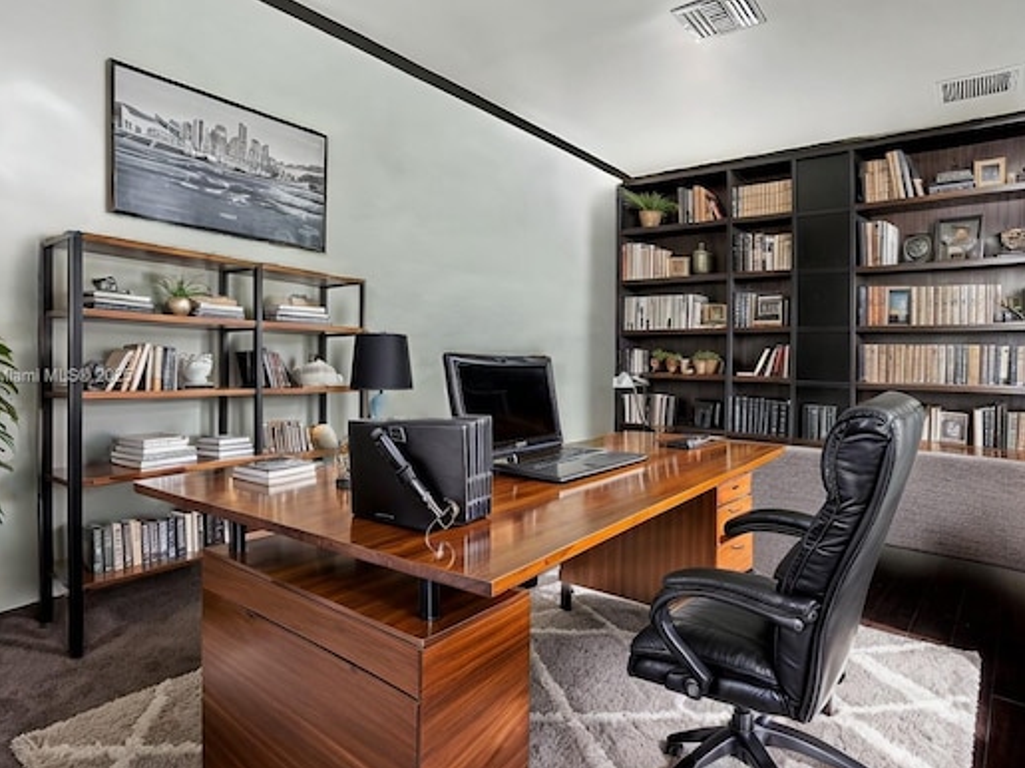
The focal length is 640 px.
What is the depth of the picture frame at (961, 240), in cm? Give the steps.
Opposite edges: (935, 237), (981, 237)
Physical size ≈ 29.3 cm
Size in pixels = 981 - 935 = 46 px
Distance = focal length × physical size / size in pixels = 640 × 29.3 / 46 = 407.7 cm
